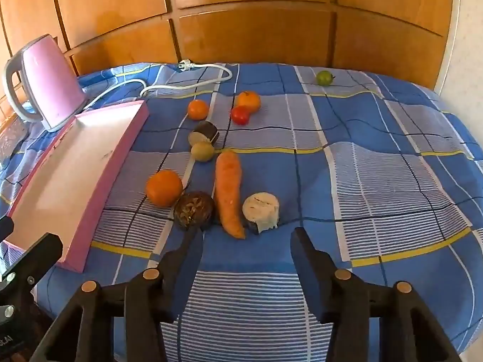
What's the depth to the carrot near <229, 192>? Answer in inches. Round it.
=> 8 in.
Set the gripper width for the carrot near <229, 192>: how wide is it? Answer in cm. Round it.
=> 3 cm.
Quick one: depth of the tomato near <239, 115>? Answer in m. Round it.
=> 0.31 m.
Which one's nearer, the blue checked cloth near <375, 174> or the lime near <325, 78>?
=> The blue checked cloth.
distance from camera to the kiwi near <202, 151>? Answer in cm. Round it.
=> 26 cm.
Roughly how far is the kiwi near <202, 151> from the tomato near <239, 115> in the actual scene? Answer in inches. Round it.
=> 4 in.
